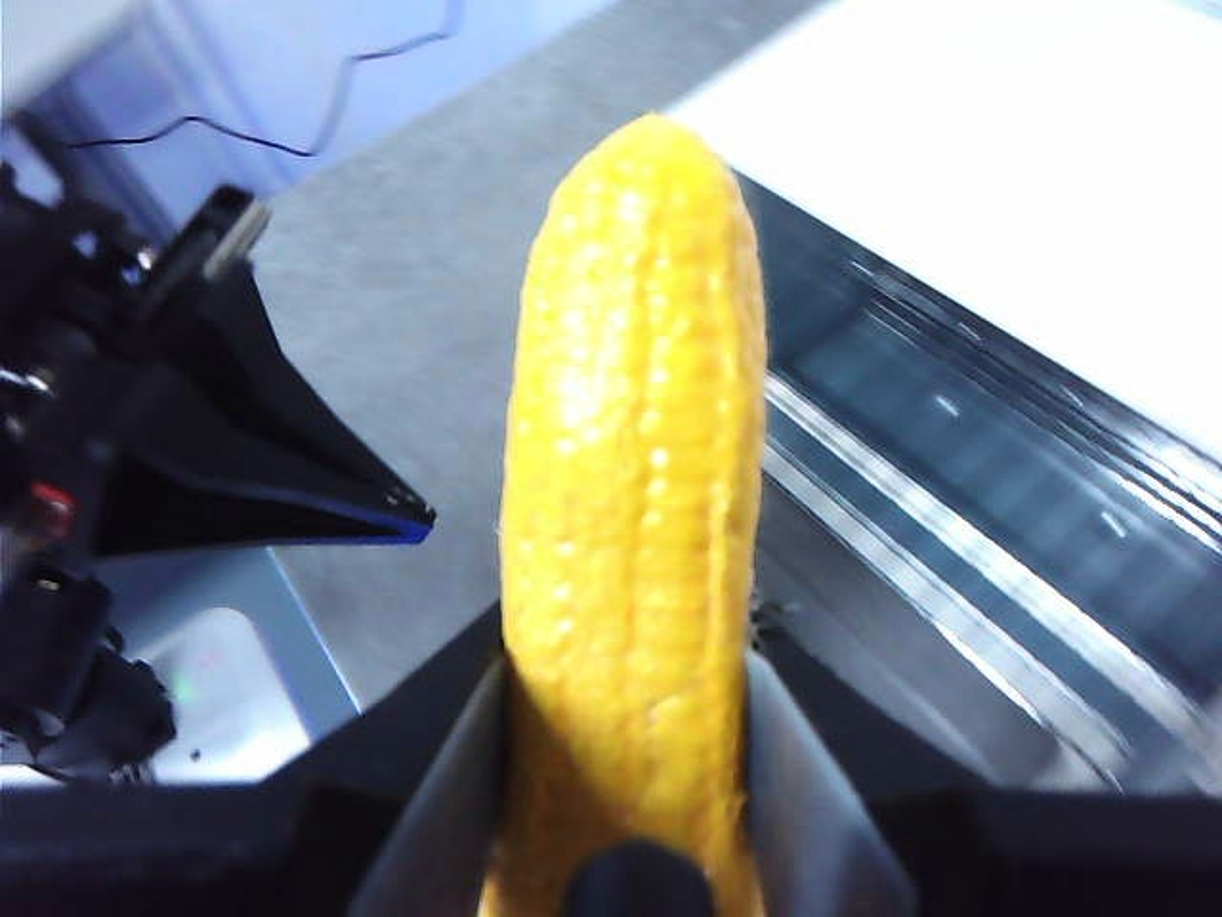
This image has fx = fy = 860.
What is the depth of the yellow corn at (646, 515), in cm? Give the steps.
Physical size ≈ 3.1 cm
Edge pixels: (500, 515), (756, 516)
Size in the image = √((756 − 500)² + (516 − 515)²) = 256 px
Depth = focal length × physical size / size in the image = 860 × 3.1 / 256 = 10.4 cm
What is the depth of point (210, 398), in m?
0.21
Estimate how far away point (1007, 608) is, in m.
0.40
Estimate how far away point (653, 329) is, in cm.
9.8
